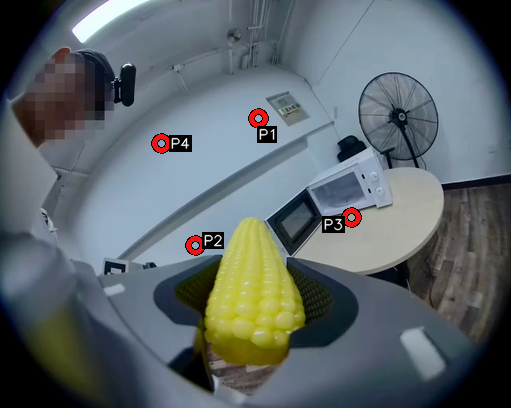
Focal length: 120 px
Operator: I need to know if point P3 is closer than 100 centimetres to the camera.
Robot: Yes.
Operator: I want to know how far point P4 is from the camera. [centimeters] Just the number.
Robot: 124
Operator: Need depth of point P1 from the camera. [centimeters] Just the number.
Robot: 139
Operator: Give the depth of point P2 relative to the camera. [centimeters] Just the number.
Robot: 139
